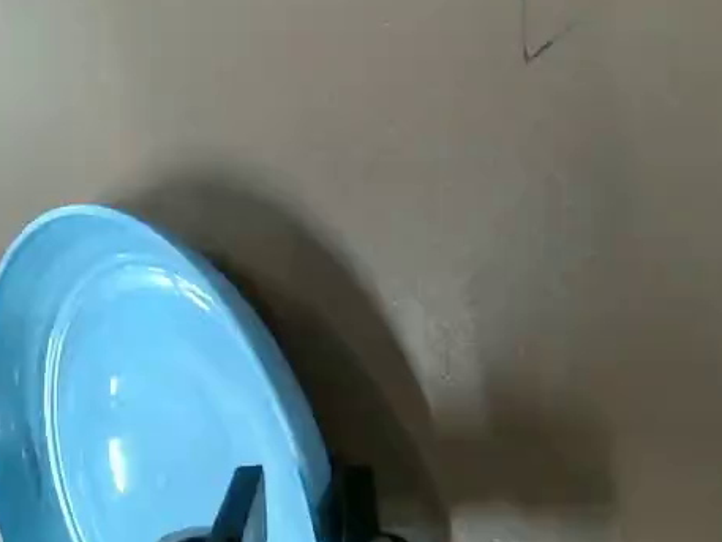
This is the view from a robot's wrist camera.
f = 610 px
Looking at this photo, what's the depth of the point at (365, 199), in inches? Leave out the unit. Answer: 6.1
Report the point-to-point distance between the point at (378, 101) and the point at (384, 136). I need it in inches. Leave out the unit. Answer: 0.3
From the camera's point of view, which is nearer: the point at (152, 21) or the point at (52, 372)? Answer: point at (152, 21)
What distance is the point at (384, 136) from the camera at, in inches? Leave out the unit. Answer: 5.9
